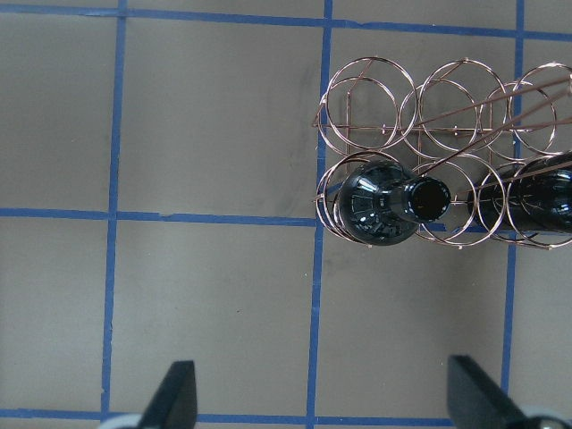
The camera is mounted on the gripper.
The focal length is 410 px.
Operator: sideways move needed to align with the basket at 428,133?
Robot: right: 6.0 in
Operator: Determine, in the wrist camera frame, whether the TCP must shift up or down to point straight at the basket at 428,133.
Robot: up
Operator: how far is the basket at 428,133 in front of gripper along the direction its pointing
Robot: 13.4 in
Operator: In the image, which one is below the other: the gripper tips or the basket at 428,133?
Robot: the gripper tips
